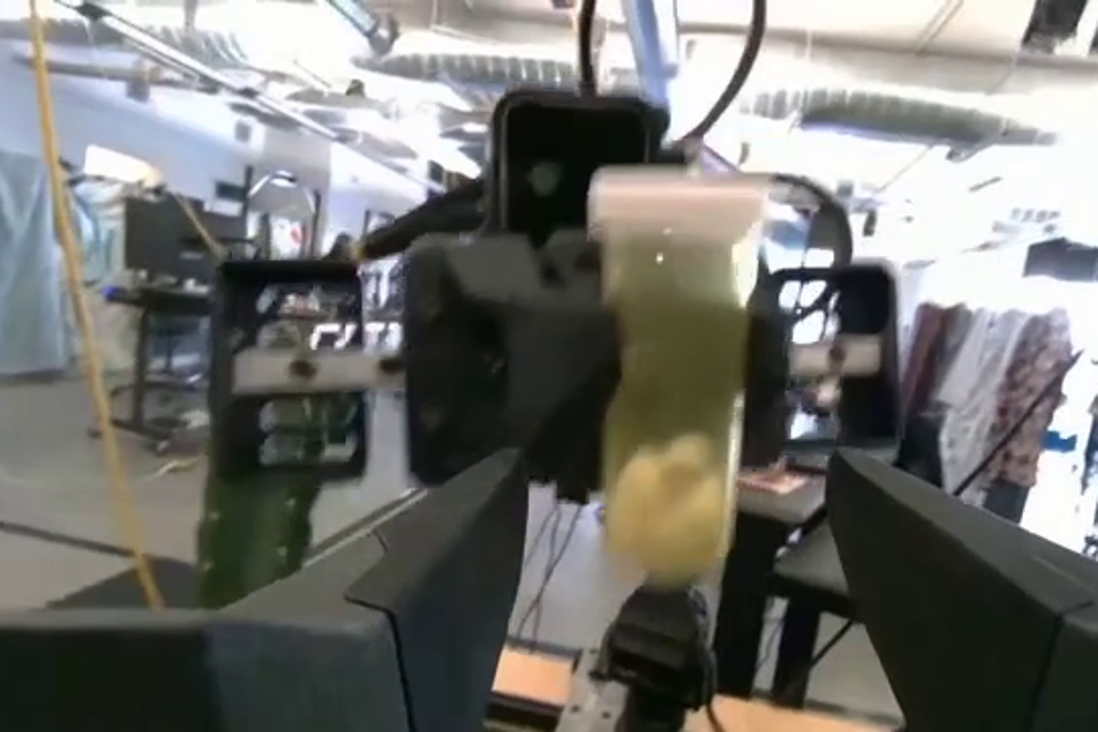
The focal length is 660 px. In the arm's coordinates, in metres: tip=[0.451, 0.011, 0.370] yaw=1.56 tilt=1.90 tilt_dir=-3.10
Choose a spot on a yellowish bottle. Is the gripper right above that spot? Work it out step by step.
Yellowish bottle: pixel (676, 222)
Going straight down, the gripper lands at: (672, 486)
Error right in the image ≈ -0.005 m
Error up in the image ≈ -0.010 m, after correcting for the viewing angle (in raw pixels, the point is above the landing spot)
Image right, in the arm's axes = (cos(yaw), sin(yaw)) = (cos(1.56), sin(1.56)) = (0.011, 1.000)
Image up, in the arm's axes = (-sin(yaw), cos(yaw)) = (-1.000, 0.011)
Move = error right × image right + error up × image up = -0.005 × (0.011, 1.000) + (-0.010) × (-1.000, 0.011) = (0.010, -0.005) m
New position = tip + move = (0.451, 0.011) + (0.010, -0.005) = (0.461, 0.006) m
Length of the move = √(0.010² + (-0.005)²) = 0.011 m
Lined up (within 0.02 m)? 0.011 < 0.02, so yes
